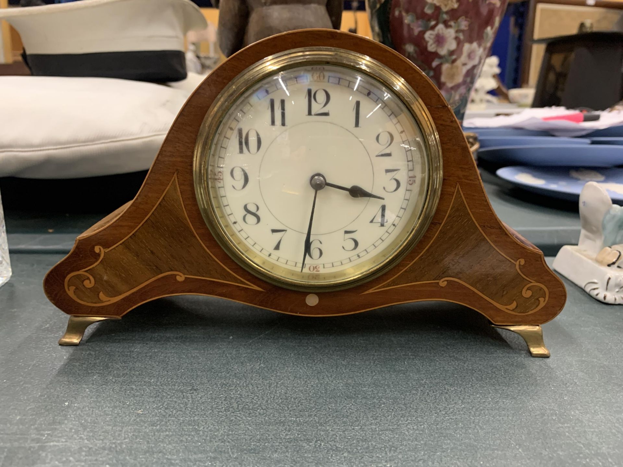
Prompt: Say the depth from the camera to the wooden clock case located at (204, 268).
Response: approximately 27.0 centimetres

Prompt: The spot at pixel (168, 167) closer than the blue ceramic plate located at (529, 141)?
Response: yep

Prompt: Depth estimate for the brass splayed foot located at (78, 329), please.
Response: approximately 27.5 centimetres

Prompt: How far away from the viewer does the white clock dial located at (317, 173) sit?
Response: approximately 26.0 centimetres

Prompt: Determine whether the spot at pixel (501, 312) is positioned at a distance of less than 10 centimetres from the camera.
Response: nope

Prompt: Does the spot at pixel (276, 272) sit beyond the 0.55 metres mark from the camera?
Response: nope

